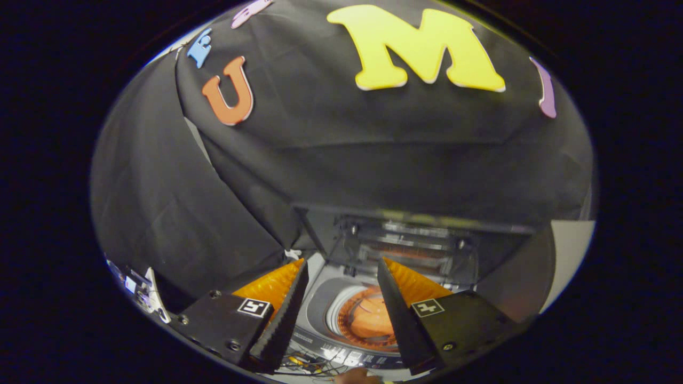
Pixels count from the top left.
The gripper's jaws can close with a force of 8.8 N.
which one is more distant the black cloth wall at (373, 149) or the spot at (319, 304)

black cloth wall

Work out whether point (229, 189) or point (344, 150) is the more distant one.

point (229, 189)

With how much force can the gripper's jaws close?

8.8 N

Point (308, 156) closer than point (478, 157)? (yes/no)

no

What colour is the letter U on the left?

The letter U is orange-brown.

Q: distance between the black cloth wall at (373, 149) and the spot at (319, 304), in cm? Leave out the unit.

49.1

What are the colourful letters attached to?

The black cloth

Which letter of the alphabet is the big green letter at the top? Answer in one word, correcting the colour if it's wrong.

Yellow

